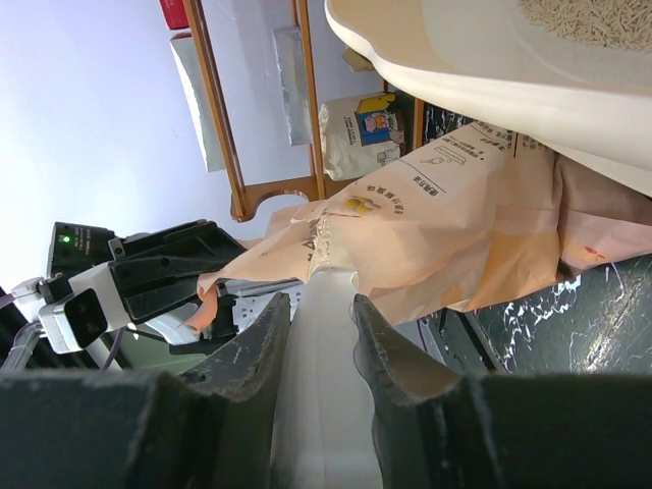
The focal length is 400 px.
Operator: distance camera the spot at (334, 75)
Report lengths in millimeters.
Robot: 693 mm
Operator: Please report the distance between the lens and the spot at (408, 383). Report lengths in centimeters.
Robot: 7.2 cm
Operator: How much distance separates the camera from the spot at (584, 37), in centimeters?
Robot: 24.6 cm
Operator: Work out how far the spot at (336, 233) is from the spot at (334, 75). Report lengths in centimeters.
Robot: 58.9 cm
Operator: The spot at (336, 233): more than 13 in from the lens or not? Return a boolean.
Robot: False
